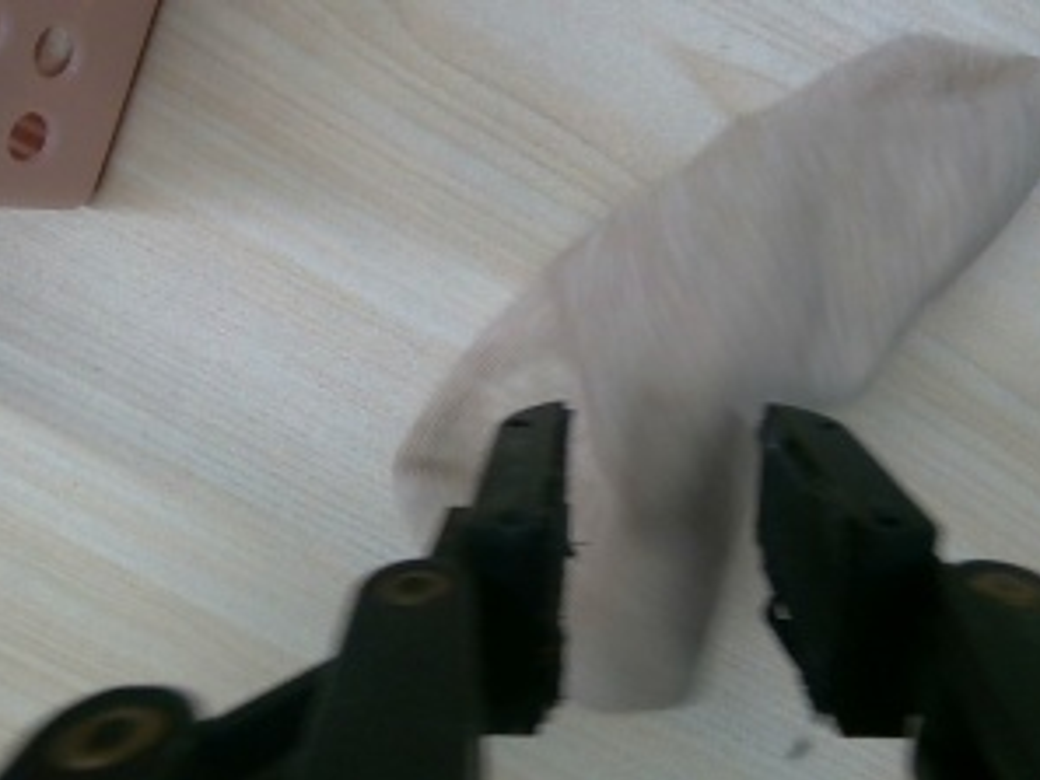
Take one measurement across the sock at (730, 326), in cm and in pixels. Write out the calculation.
Actual size ≈ 5.7 cm
Endpoints: (588, 231), (841, 401)
Apparent size = √((841 - 588)² + (401 - 231)²) = 305 px
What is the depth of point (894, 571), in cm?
7.4
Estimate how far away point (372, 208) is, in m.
0.150
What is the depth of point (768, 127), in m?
0.132
